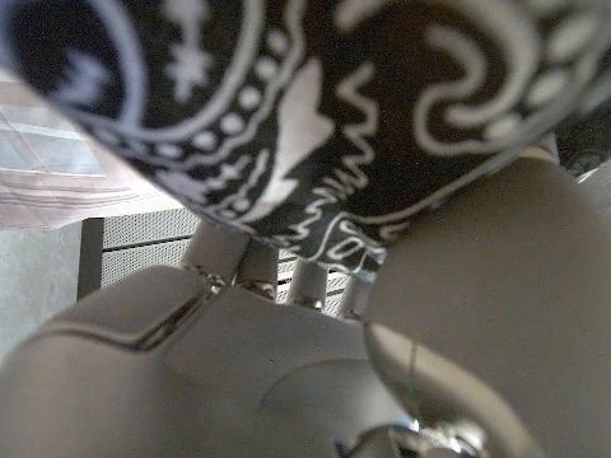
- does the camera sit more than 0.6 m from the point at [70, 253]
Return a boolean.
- true
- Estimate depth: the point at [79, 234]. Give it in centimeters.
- Estimated at 130.9 cm.
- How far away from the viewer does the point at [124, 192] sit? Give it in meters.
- Close to 0.568 m.
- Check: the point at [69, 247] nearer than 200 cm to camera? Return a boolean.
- true
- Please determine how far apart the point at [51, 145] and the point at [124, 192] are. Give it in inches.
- I get 4.4 in.
